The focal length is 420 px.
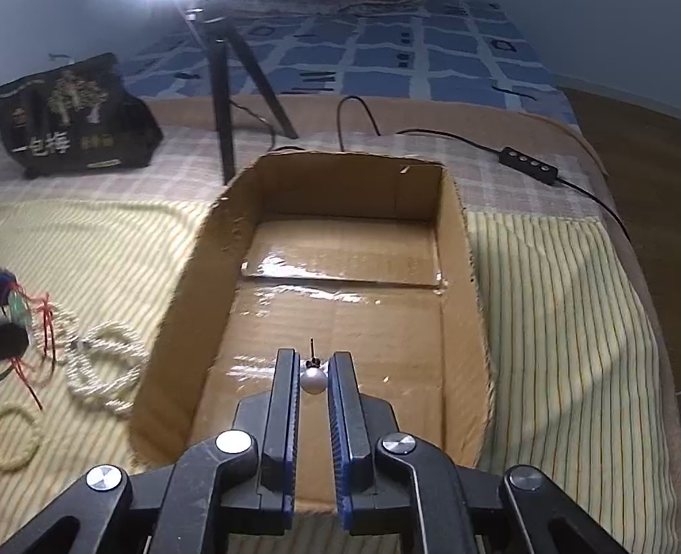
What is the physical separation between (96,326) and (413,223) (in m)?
0.282

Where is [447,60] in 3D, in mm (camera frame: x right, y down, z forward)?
(217, -416, 718)

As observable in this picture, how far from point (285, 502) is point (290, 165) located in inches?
11.86

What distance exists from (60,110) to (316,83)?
40.7 cm

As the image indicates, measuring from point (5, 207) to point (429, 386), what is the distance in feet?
1.767

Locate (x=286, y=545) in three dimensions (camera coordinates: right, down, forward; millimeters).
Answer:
(-26, 151, 197)

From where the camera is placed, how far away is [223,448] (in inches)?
3.13

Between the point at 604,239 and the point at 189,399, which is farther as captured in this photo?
the point at 604,239

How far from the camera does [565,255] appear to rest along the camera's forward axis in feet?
1.070

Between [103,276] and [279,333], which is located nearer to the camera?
[279,333]

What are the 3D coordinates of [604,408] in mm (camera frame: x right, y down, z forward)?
(184, 93, 237)

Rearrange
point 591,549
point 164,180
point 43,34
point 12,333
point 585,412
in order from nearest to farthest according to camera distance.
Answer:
point 591,549 < point 12,333 < point 585,412 < point 164,180 < point 43,34

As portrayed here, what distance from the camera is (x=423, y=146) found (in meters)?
0.456

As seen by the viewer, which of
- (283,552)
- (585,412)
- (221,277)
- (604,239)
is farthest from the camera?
(604,239)

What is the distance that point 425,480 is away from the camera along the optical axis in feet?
0.236

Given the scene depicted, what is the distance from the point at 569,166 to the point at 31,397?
57.8 cm

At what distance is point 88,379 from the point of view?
26.3 cm

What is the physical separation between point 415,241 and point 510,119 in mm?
308

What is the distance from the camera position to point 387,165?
1.090 feet

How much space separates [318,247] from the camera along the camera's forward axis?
343 mm

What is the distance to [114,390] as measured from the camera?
254 mm

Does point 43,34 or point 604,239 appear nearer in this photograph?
point 604,239

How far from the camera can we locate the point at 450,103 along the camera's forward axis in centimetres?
54.4
